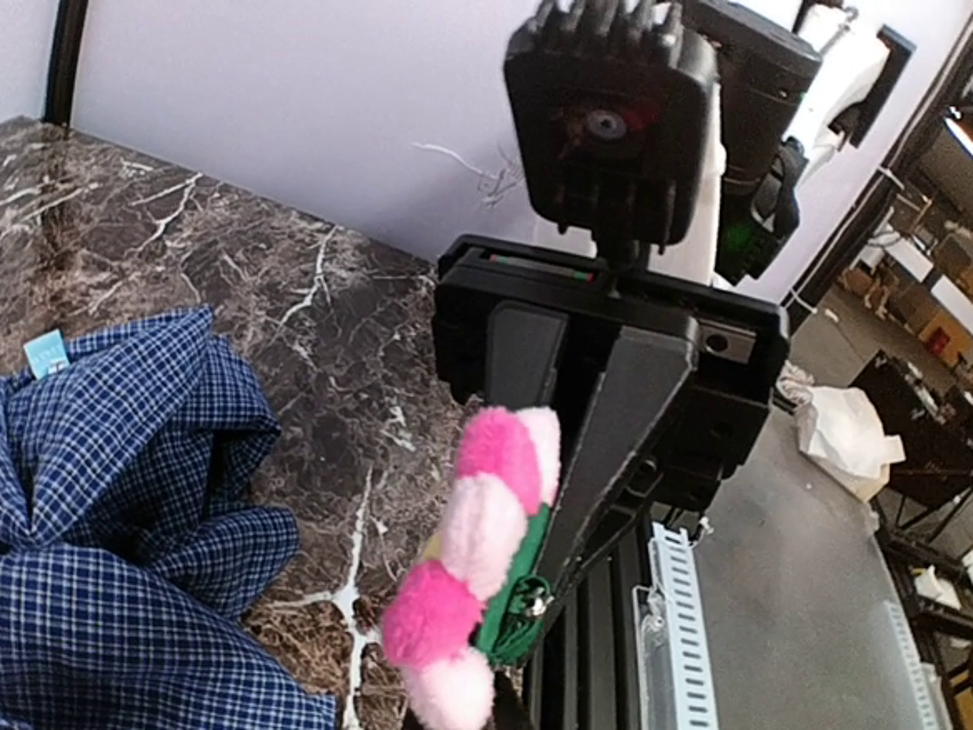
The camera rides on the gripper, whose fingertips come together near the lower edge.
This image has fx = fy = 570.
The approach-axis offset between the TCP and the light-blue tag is 14.9 cm.
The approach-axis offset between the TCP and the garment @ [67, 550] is 6.7 cm.
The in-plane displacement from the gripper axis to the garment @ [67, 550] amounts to 13.5 cm to the left and 3.0 cm down.
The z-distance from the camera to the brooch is 7.9 cm.
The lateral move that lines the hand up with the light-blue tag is 18.9 cm to the left.
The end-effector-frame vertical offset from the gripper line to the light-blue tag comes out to 1.5 cm up.
